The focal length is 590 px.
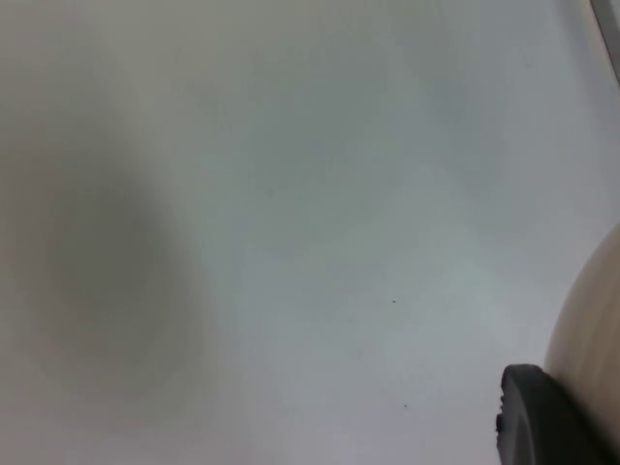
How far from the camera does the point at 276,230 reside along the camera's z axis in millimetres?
330

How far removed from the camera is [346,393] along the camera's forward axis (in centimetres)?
34.0

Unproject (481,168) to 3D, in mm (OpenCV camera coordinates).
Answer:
(133, -60, 472)

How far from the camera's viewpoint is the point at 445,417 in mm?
388

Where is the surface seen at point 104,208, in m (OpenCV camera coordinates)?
(-0.095, -0.016, 0.270)

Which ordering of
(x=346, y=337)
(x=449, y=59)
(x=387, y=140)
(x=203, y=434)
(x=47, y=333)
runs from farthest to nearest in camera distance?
(x=449, y=59), (x=387, y=140), (x=346, y=337), (x=203, y=434), (x=47, y=333)

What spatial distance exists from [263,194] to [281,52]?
92 mm

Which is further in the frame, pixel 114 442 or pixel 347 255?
pixel 347 255

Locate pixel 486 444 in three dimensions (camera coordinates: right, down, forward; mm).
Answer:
(118, 137, 408)

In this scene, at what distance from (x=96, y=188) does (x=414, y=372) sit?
222 millimetres

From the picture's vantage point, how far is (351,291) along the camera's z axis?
1.171 ft

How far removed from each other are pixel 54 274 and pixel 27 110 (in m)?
0.071

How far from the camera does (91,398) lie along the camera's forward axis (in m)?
0.251

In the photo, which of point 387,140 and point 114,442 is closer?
point 114,442

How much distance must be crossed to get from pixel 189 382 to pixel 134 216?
82mm

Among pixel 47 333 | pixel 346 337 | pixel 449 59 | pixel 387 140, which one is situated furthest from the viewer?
pixel 449 59

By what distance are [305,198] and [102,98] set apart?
12.3cm

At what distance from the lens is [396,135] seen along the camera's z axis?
0.412m

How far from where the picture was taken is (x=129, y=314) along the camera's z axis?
0.268m

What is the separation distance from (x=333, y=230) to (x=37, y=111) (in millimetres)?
171

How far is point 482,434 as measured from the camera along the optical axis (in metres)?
0.408

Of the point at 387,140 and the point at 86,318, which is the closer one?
the point at 86,318

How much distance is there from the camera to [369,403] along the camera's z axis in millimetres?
350
